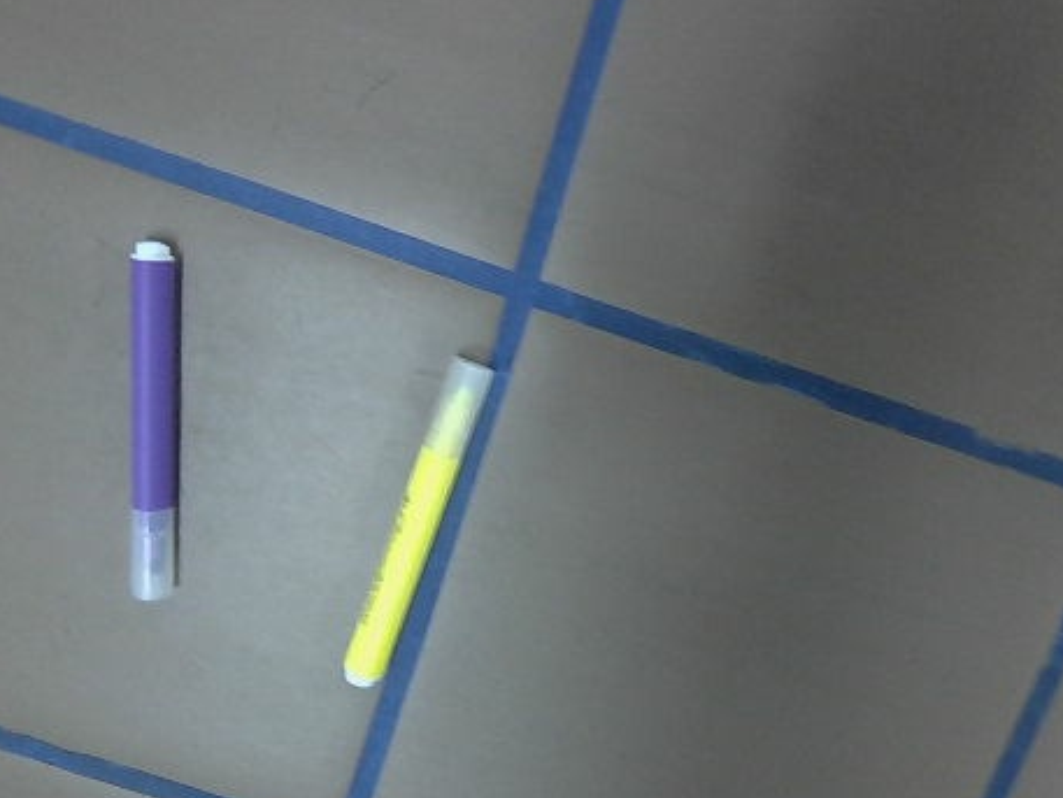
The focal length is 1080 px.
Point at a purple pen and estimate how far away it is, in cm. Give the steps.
Position in the image: (154, 266)
Edge pixels: (154, 240), (154, 599)
Apparent size = 599 − 240 = 359 px
Real size ≈ 12.6 cm
Depth = focal length × real size / apparent size = 1080 × 12.6 / 359 = 37.9 cm
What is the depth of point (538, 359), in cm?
36.3
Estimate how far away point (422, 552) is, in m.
0.377
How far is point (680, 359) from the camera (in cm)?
36.3
